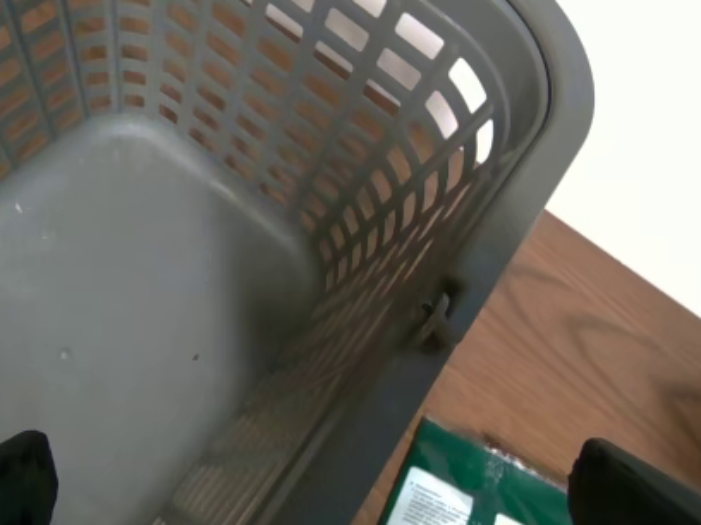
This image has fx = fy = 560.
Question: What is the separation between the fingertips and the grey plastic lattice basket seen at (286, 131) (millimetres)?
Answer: 321 mm.

